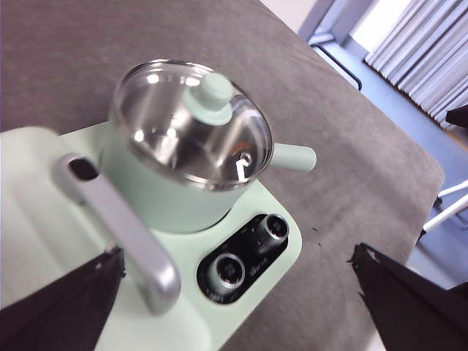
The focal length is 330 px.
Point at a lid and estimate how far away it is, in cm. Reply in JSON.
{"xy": [186, 120], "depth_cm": 29.9}
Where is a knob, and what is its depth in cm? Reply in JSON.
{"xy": [227, 270], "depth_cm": 31.6}
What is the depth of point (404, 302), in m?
0.089
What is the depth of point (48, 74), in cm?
46.0
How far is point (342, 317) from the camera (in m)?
0.431
